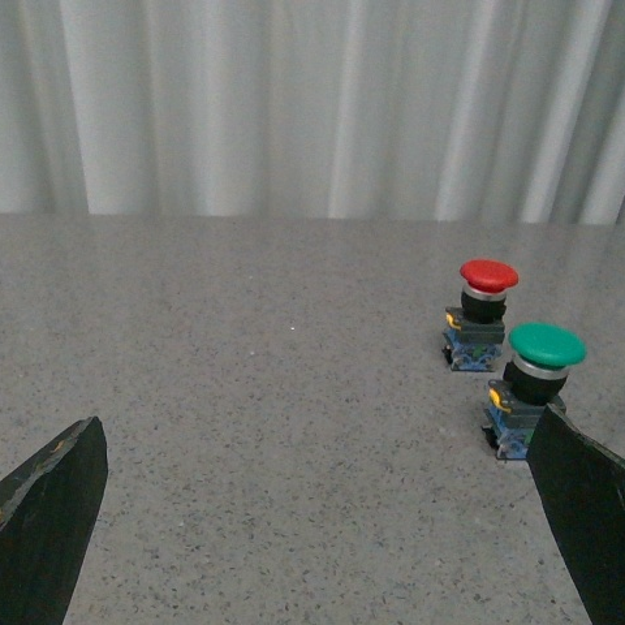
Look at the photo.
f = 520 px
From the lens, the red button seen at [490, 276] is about 13.7 in away.
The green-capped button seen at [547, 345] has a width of 1.4 in.
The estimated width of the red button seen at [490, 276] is 1.4 in.
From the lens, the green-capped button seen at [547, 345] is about 10.8 in away.
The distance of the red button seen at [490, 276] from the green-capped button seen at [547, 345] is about 3.3 in.
